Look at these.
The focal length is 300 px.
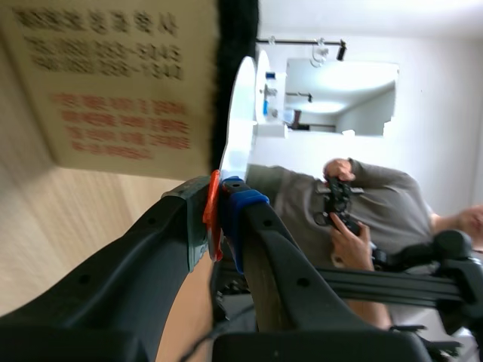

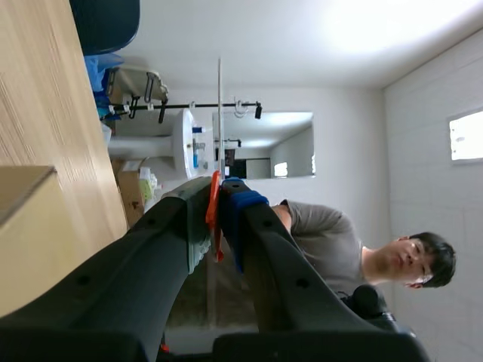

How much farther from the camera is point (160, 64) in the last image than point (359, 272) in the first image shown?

1.21 meters

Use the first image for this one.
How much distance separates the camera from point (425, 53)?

2.22 meters

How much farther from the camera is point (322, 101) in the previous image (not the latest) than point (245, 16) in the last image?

0.97 meters

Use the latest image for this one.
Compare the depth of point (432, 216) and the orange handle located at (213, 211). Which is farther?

point (432, 216)

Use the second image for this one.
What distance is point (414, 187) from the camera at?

2.26 meters

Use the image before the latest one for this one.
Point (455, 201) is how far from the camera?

2.29 meters

